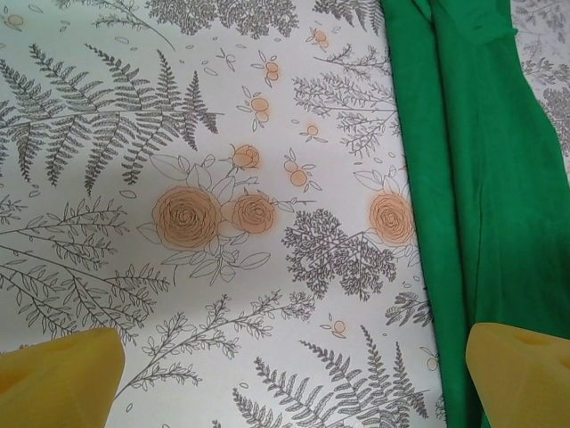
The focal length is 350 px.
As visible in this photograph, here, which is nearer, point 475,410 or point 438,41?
point 475,410

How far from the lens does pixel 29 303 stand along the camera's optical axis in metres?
0.169

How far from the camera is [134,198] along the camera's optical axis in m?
0.201

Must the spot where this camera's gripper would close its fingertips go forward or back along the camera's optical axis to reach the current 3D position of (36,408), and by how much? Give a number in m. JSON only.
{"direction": "back", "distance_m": 0.029}

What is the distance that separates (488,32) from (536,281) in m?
0.262

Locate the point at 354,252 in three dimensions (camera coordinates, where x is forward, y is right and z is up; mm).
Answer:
(240, 46, -26)

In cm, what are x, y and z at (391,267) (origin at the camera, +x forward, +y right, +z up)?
(24.6, 7.3, -3.7)

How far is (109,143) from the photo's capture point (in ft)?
0.676

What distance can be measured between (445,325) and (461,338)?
0.015 meters

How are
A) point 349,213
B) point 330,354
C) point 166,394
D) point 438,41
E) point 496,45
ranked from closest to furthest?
1. point 166,394
2. point 330,354
3. point 349,213
4. point 438,41
5. point 496,45

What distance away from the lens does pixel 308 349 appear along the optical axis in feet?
0.684

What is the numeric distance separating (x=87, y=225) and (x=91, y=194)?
0.018m

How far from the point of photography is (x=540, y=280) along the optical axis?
11.09 inches

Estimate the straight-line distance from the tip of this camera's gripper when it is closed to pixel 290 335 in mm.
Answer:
120

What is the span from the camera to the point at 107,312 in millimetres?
179

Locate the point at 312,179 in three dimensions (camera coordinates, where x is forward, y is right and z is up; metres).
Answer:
(0.246, 0.017, 0.025)

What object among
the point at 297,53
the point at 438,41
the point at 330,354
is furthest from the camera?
the point at 438,41

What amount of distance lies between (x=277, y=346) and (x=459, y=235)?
169mm

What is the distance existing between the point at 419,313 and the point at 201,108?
20.7cm

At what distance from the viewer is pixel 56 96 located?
0.668 ft

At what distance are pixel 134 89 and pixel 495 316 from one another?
0.978 feet

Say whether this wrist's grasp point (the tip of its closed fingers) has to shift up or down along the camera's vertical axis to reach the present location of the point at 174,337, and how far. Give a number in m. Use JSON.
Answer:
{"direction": "down", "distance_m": 0.032}

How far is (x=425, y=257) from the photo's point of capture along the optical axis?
25.3 centimetres

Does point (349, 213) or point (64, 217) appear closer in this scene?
point (64, 217)

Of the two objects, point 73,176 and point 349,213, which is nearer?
point 73,176

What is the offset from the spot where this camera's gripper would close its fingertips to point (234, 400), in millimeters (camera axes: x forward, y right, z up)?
(93, -31, -66)

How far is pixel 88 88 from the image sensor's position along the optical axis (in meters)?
0.212
